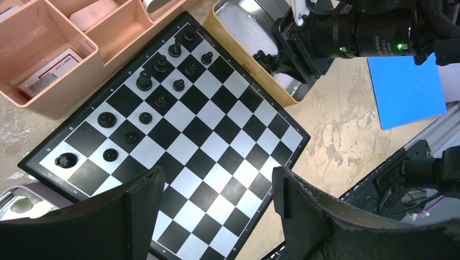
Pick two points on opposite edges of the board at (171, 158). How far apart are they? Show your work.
Real size: about 28.1 cm
Edge pixels: (101, 87), (248, 236)
Size in the image = sqrt((248 - 101)^2 + (236 - 87)^2) = 209 px
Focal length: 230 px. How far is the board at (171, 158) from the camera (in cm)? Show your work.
Depth = focal length * real size / size in the image = 230 * 28.1 / 209 = 30.9 cm
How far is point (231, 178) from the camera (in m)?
0.338
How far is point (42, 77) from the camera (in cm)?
25.7
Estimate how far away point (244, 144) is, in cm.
35.0
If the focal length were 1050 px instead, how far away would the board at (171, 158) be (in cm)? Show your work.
Depth = focal length * real size / size in the image = 1050 * 28.1 / 209 = 141.2 cm
